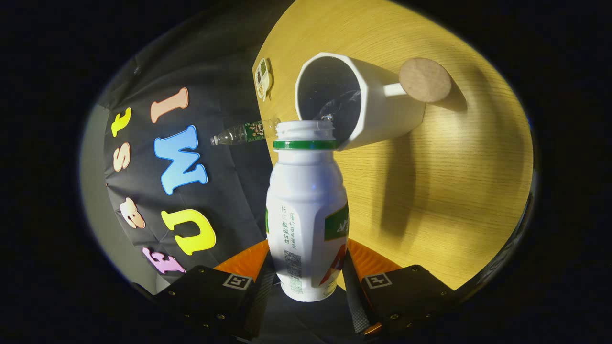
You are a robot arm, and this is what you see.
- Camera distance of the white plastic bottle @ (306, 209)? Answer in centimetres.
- Looks like 7.9 cm.
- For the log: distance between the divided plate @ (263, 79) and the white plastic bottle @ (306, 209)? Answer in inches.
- It's about 21.2 in.
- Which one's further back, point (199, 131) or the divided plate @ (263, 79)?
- Point (199, 131) sits farther back.
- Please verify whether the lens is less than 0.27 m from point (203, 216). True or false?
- False
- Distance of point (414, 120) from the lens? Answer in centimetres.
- Close to 11.9 cm.
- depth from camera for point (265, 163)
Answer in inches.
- It's roughly 29.9 in from the lens.
